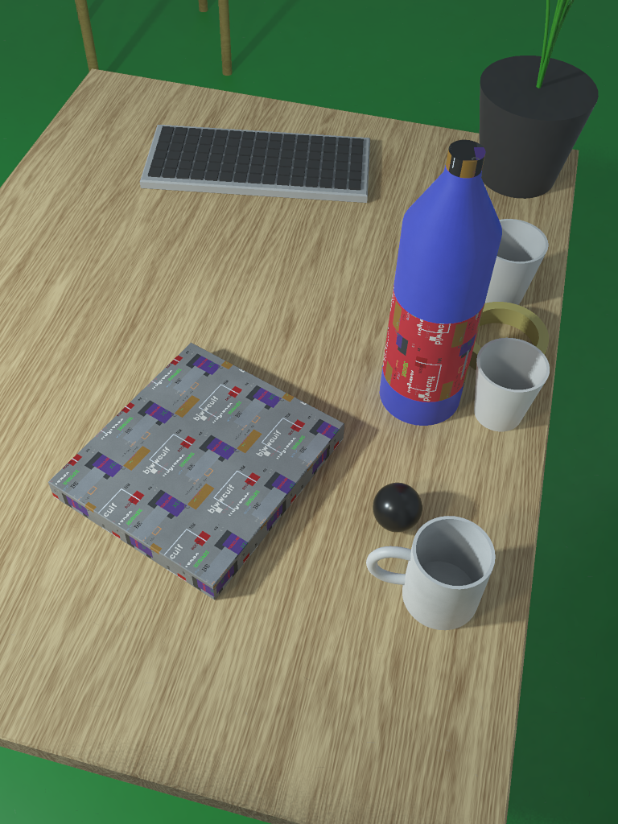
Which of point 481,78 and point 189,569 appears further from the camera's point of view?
point 481,78

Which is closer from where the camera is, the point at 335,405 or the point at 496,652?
the point at 496,652

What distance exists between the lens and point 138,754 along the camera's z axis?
70.8 cm

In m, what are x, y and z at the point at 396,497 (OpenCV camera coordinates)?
(0.081, 0.080, 0.811)

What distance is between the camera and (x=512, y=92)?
42.61 inches

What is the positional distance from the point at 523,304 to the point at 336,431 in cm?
31.5

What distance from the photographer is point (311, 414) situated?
895 millimetres

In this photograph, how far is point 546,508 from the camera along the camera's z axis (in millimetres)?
1656

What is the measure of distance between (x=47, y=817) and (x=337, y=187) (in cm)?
100.9

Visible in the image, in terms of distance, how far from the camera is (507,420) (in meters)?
0.900

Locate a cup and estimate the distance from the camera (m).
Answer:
(508,372), 0.925 m

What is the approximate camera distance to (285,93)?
2.507 metres

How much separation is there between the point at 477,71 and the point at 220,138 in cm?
166.3

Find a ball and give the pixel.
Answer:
(397, 507)

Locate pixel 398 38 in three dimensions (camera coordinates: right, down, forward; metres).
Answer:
(0.280, -1.165, 2.713)

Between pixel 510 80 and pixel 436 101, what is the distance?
4.859 ft

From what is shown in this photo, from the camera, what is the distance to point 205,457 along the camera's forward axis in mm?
858

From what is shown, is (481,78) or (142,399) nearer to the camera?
(142,399)

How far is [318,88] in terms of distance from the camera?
252.9 centimetres
